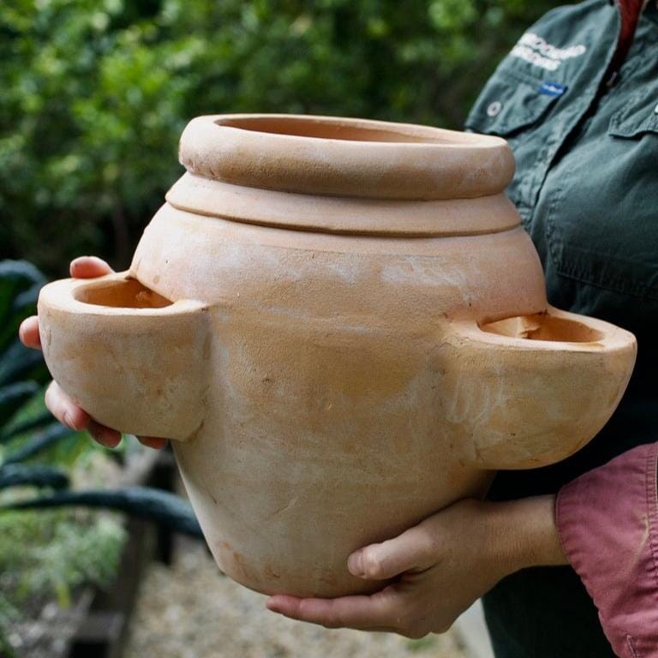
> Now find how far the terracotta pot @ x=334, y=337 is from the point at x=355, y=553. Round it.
15 centimetres
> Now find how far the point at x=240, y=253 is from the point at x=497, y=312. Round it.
16 centimetres
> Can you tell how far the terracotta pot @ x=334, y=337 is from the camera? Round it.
94 centimetres
